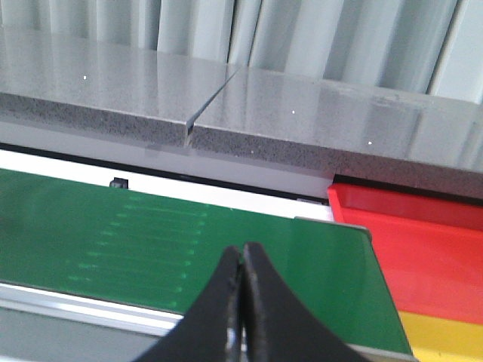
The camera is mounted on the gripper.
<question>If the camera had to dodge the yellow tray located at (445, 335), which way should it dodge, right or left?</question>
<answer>left</answer>
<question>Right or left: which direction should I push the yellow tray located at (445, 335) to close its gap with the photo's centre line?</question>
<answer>left</answer>
